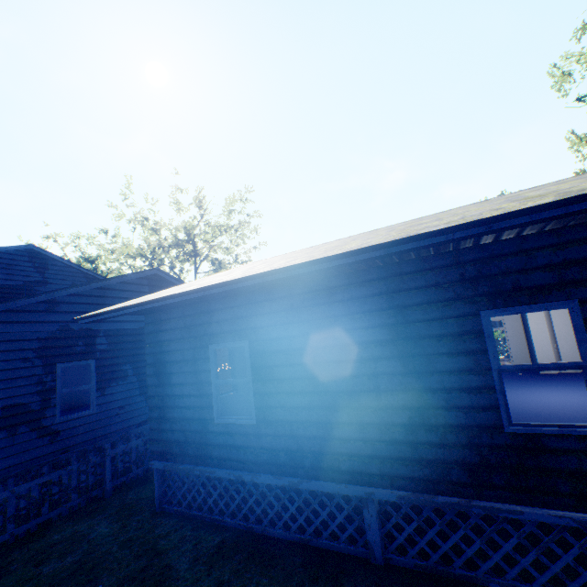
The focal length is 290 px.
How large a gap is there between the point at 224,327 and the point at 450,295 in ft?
13.9

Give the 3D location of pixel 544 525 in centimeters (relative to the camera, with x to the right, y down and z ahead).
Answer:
(413, 381, 483)

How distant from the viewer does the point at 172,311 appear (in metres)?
6.92

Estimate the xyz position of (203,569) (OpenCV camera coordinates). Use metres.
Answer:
(-1.47, 4.47, 4.76)

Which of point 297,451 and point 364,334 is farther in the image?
point 297,451

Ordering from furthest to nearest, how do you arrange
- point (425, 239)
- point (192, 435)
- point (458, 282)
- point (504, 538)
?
point (192, 435), point (504, 538), point (458, 282), point (425, 239)

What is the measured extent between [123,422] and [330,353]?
8432mm

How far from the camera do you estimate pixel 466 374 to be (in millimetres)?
4098

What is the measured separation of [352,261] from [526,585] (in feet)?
15.2

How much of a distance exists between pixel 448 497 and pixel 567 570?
1787 millimetres

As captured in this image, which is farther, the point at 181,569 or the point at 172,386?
the point at 172,386

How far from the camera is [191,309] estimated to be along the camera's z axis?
6.64m

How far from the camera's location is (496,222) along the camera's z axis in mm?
3025

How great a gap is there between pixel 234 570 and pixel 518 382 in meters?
10.6

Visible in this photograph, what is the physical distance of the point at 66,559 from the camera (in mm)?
5410

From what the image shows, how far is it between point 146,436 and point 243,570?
561 cm

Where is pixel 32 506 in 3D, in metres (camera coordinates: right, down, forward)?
(-5.66, 4.63, 6.37)

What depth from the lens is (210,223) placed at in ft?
111

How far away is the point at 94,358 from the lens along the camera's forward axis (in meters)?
9.23

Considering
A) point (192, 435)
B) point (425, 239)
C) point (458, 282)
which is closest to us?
point (425, 239)

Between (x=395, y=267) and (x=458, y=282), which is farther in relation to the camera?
(x=395, y=267)

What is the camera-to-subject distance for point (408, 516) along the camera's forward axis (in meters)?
5.45

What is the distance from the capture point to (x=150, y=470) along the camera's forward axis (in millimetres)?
8836
